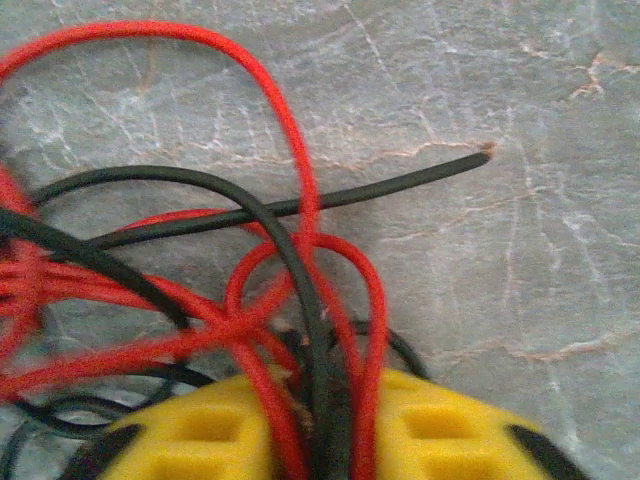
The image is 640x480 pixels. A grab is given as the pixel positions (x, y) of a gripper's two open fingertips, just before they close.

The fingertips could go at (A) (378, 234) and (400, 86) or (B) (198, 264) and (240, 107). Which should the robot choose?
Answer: B

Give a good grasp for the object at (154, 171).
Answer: [[197, 257], [214, 106]]

